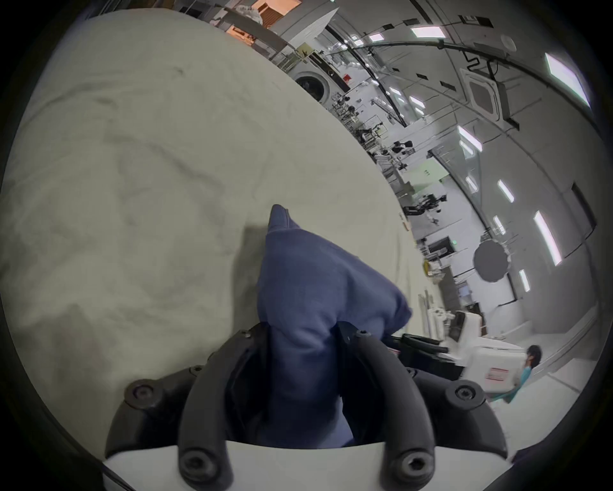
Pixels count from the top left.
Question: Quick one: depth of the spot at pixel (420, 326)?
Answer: ~376 mm.

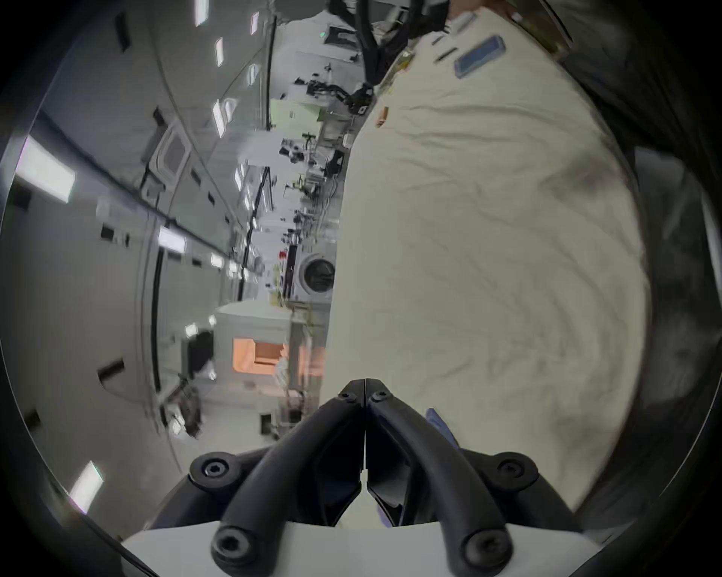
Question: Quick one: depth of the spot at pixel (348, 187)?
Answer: ~1107 mm.

